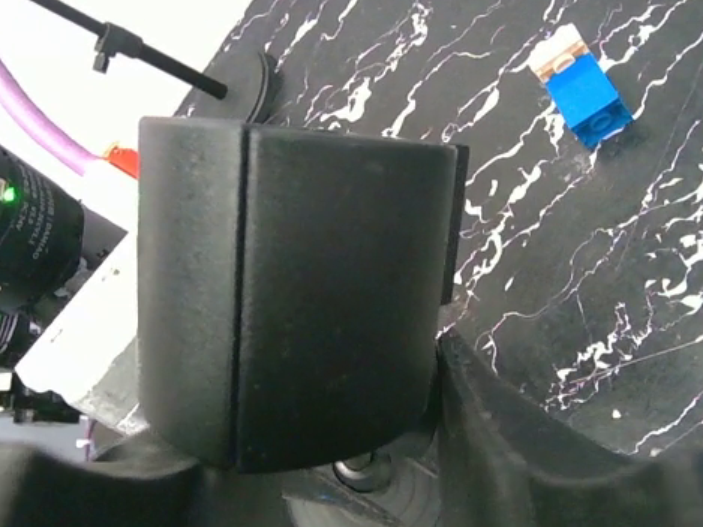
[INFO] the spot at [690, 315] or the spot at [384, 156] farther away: the spot at [690, 315]
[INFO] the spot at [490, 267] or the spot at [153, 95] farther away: the spot at [153, 95]
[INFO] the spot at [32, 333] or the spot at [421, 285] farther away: the spot at [32, 333]
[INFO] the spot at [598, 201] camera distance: 0.353 metres
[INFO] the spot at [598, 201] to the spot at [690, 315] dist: 0.086 metres
